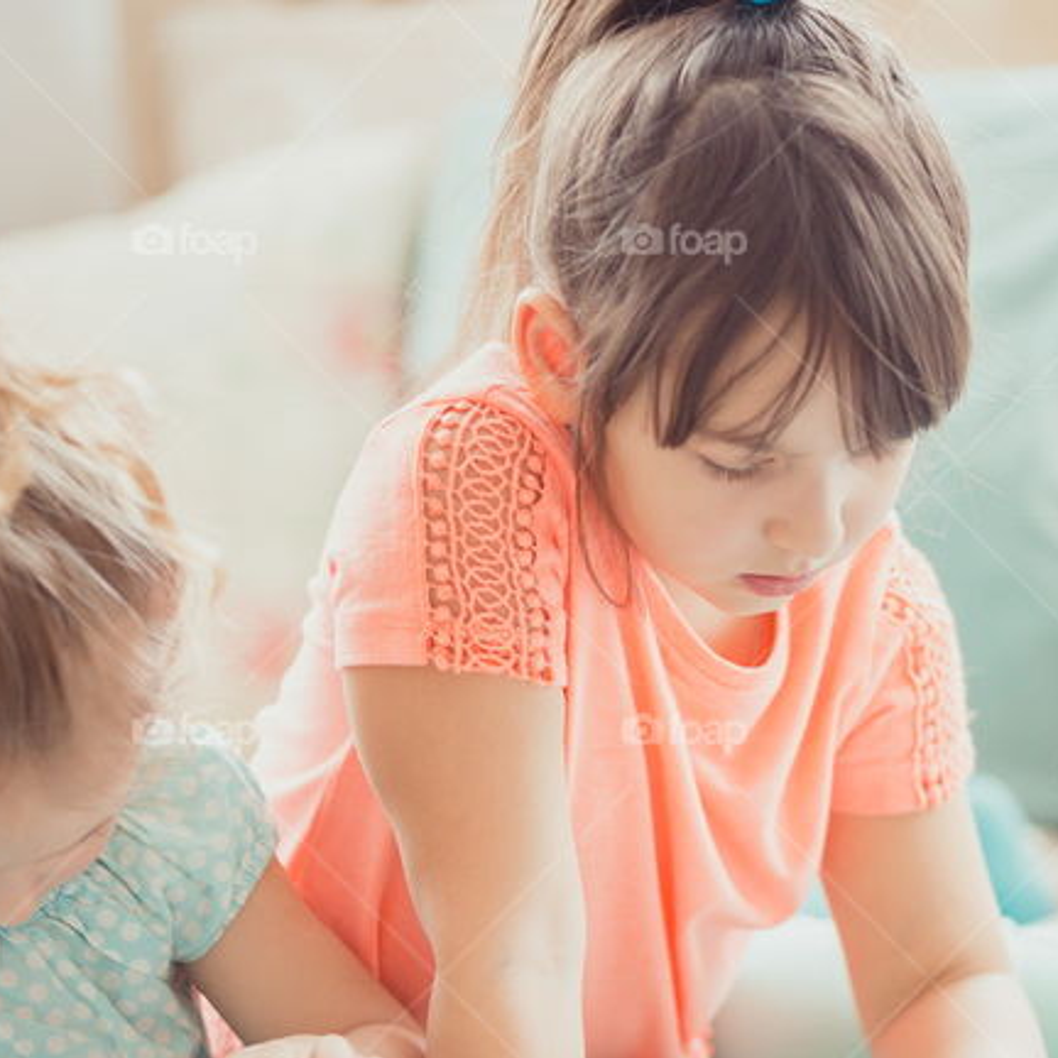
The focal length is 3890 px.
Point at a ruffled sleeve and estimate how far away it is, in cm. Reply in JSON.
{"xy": [456, 544], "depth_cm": 128.6}
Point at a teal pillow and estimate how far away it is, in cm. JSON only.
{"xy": [1037, 361], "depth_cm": 211.4}
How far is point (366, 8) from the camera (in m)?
2.543
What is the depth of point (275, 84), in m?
2.499
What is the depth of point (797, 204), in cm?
124.5
